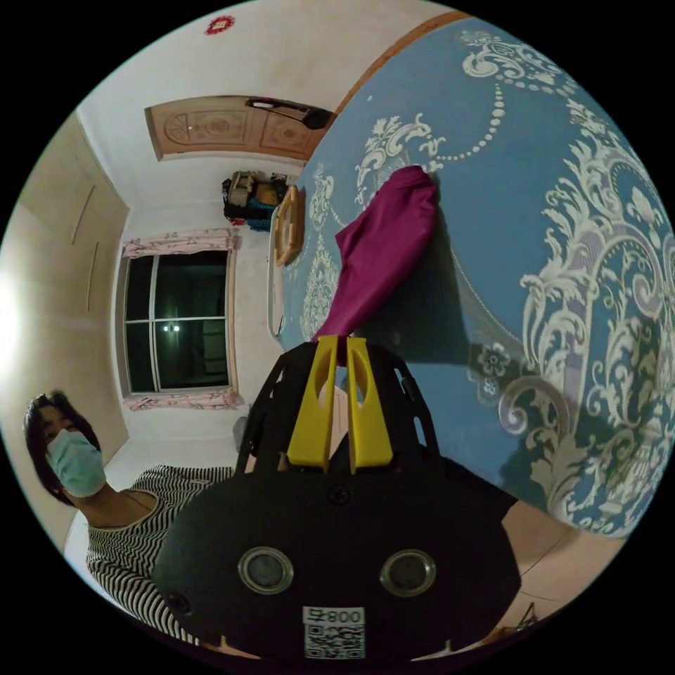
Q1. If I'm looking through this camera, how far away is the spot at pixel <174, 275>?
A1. Roughly 10.2 feet from the viewpoint.

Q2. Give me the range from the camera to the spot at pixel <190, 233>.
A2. Roughly 9.3 feet from the viewpoint.

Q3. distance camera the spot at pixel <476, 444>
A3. It's 0.8 feet away.

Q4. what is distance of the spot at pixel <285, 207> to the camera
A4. Maybe 3.5 feet.

